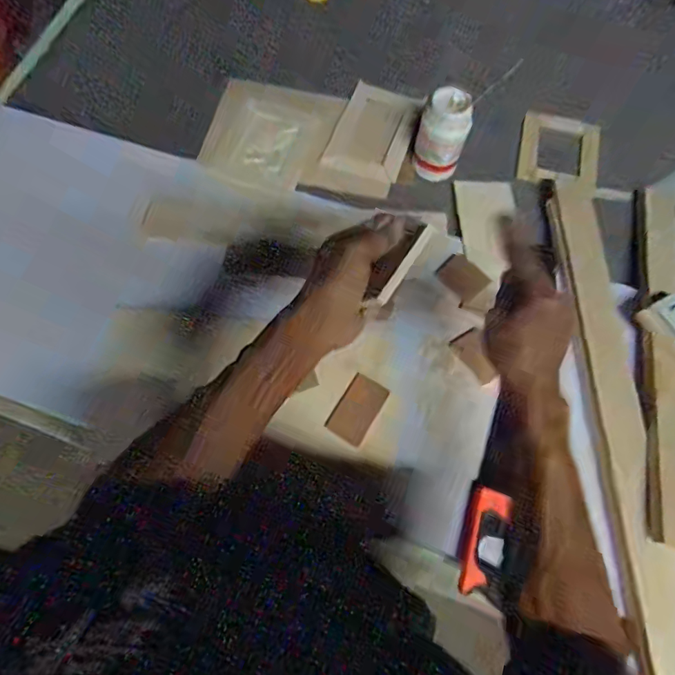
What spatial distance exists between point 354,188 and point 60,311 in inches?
18.87

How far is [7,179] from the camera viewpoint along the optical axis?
0.436 meters

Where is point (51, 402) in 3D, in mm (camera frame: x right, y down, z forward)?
(-392, 88, 599)

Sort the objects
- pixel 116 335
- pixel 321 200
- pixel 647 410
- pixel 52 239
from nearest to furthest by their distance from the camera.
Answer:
pixel 52 239 < pixel 647 410 < pixel 116 335 < pixel 321 200

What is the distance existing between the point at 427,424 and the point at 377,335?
14.1 centimetres

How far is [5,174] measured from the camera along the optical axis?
17.02 inches

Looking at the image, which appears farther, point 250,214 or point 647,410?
point 250,214

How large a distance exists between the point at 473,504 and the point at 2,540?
0.474 meters

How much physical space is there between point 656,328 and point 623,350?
2.21 inches

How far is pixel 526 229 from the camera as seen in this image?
0.714 m

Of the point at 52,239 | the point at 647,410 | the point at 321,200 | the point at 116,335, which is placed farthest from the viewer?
the point at 321,200

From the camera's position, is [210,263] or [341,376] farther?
[210,263]

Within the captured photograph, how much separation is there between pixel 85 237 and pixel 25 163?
0.114m

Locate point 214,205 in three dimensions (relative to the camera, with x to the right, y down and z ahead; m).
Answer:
(-0.186, -0.200, 0.663)

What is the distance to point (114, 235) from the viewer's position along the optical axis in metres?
0.581

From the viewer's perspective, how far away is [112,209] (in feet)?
1.844

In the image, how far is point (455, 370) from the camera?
0.621m

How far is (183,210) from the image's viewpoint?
63.7cm

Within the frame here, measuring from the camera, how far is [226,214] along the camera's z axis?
2.233ft

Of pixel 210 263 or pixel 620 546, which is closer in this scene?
pixel 620 546

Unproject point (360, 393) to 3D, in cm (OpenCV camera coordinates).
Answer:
(3.2, 7.6, 59.9)

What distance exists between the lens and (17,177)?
0.446 metres

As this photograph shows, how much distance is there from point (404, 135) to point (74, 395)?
0.676m
